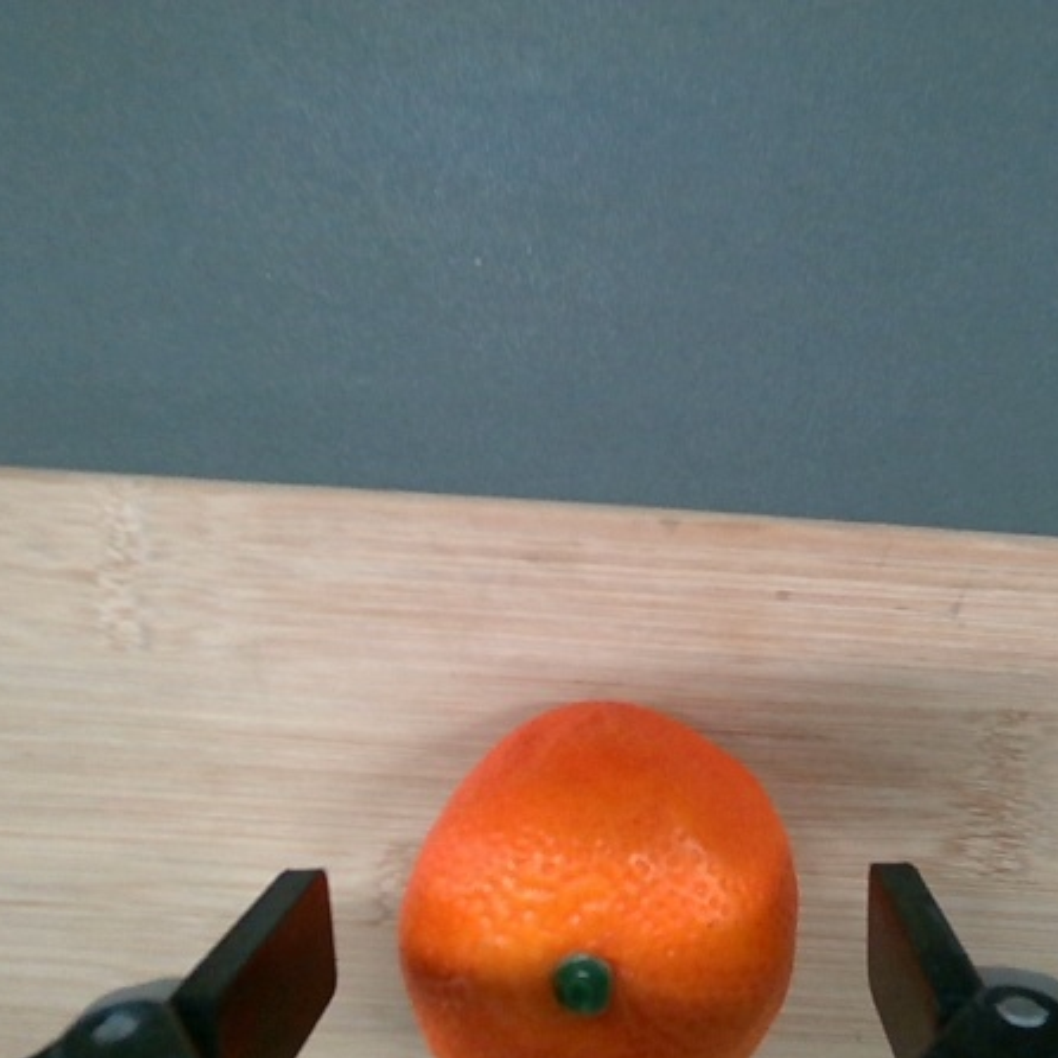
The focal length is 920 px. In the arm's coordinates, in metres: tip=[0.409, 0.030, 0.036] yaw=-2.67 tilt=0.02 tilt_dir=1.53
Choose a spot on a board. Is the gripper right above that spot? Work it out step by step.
Board: pixel (176, 689)
Where the gripper would land: (604, 927)
Error right in the picture ≈ -0.090 m
Error up in the picture ≈ 0.038 m
Picture right, in the arm's axes = (cos(yaw), sin(yaw)) = (cos(-2.67), sin(-2.67)) = (-0.891, -0.454)
Picture up, in the arm's axes = (-sin(yaw), cos(yaw)) = (0.454, -0.891)
Move = error right * picture right + error up * picture up = -0.090 * (-0.891, -0.454) + 0.038 * (0.454, -0.891) = (0.097, 0.007) m
Target = tip + move = (0.409, 0.030) + (0.097, 0.007) = (0.506, 0.037) m
Length of the move = sqrt(0.097^2 + 0.007^2) = 0.097 m
Lined up (within 0.02 m)? 0.097 >= 0.02, so no
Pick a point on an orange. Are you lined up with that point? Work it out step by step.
Orange: pixel (598, 923)
Where the gripper would land: (604, 927)
Error right in the picture ≈ 0.002 m
Error up in the picture ≈ 0.016 m
Picture right, in the arm's axes = (cos(yaw), sin(yaw)) = (cos(-2.67), sin(-2.67)) = (-0.891, -0.454)
Picture up, in the arm's axes = (-sin(yaw), cos(yaw)) = (0.454, -0.891)
Move = error right * picture right + error up * picture up = 0.002 * (-0.891, -0.454) + 0.016 * (0.454, -0.891) = (0.005, -0.015) m
Target = tip + move = (0.409, 0.030) + (0.005, -0.015) = (0.414, 0.015) m
Length of the move = sqrt(0.005^2 + (-0.015)^2) = 0.016 m
Lined up (within 0.02 m)? 0.016 < 0.02, so yes
